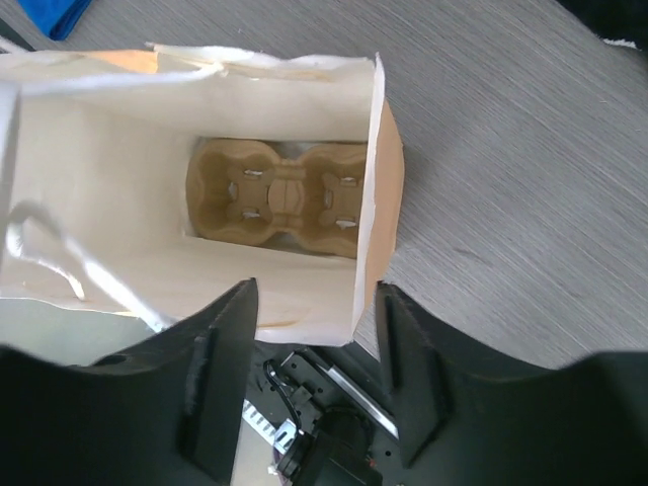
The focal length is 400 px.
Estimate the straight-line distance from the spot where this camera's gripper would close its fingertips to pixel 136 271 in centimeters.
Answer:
19.2

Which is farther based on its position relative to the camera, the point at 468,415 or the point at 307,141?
the point at 307,141

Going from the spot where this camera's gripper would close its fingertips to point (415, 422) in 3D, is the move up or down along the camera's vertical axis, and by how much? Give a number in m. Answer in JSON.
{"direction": "down", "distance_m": 0.025}

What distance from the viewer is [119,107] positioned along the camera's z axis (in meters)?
0.28

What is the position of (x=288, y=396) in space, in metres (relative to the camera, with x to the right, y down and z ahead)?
(-0.043, 0.178, 0.456)

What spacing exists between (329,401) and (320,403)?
1.2cm

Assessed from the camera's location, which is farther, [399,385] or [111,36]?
[111,36]

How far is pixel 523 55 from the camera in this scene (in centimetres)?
36.7

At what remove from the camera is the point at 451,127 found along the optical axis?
0.39 meters

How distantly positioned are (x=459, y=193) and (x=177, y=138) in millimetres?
281

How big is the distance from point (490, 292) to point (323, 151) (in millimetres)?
218

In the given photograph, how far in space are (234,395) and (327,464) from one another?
0.809 feet

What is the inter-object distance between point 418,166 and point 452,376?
0.35 metres

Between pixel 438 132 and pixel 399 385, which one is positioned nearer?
pixel 399 385

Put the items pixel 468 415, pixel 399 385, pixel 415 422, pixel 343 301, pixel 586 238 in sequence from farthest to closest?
pixel 586 238
pixel 343 301
pixel 399 385
pixel 415 422
pixel 468 415

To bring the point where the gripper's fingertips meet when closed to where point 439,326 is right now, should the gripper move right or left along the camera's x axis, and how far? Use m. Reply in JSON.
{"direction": "right", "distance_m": 0.031}

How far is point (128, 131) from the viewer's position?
1.026 feet

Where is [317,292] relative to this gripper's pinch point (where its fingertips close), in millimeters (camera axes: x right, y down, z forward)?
(-2, 13, 102)

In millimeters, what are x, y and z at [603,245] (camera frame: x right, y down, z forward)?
(262, 3, 370)

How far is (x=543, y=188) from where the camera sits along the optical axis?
1.235 ft

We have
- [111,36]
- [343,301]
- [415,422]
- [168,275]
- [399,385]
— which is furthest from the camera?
[111,36]

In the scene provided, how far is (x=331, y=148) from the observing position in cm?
37.8

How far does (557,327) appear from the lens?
0.39 meters

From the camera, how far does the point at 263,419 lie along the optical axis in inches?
18.54

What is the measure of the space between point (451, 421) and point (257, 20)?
0.46 metres

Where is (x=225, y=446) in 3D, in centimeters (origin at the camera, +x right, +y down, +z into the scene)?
(-2.6, 5.3, 10.3)

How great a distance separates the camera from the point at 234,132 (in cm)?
36.3
